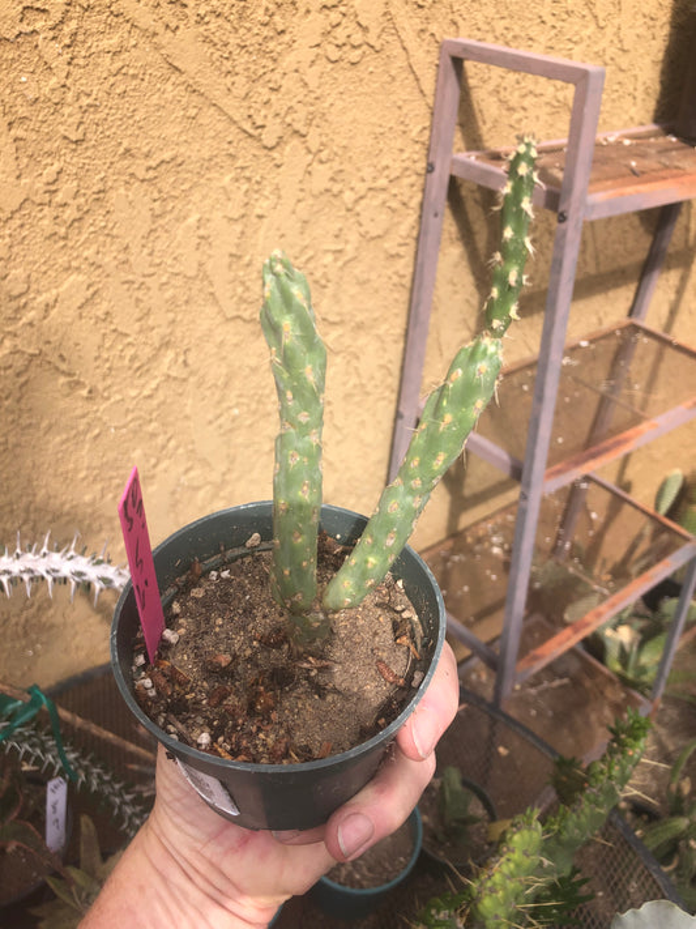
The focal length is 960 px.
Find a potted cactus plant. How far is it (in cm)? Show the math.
Location: (311, 583)
Edges: (217, 808), (525, 139)
Apparent span = √((525 - 217)² + (808 - 139)²) = 736 px
Real span ≈ 25.0 cm
Depth = focal length × real span / apparent span = 960 × 25.0 / 736 = 32.6 cm
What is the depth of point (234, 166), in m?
0.439
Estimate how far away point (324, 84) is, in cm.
44.9
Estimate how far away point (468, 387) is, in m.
0.294
